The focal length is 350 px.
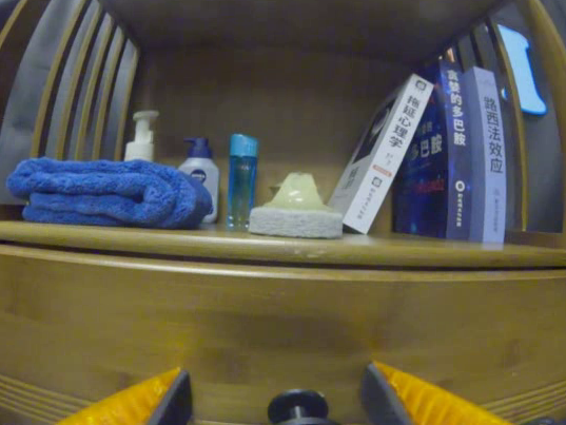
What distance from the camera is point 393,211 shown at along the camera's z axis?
1.804 feet

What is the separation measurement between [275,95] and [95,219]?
0.419 metres

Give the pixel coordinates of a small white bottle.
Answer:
(200, 170)

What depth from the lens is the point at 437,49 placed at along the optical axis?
1.664 ft

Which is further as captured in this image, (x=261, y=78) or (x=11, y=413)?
(x=261, y=78)

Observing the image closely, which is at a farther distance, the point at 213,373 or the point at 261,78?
the point at 261,78

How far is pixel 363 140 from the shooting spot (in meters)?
0.526

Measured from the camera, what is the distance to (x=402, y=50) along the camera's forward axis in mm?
537

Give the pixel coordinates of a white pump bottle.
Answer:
(140, 137)

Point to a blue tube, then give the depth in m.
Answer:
(241, 178), 0.471 m

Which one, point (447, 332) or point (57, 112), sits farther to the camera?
point (57, 112)

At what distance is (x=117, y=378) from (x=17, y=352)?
0.067 metres

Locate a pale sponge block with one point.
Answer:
(296, 209)

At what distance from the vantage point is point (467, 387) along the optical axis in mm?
147

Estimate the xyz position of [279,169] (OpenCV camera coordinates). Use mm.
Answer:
(-5, -81, 562)

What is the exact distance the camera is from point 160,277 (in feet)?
0.460

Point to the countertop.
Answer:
(415, 250)

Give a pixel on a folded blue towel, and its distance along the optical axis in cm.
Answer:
(110, 193), 25.2 cm

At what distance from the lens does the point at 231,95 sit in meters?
0.565

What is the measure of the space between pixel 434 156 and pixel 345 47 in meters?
0.306

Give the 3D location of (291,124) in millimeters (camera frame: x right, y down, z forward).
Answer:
(15, -170, 568)

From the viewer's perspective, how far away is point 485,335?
0.148 meters

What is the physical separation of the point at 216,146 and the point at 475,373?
516 mm
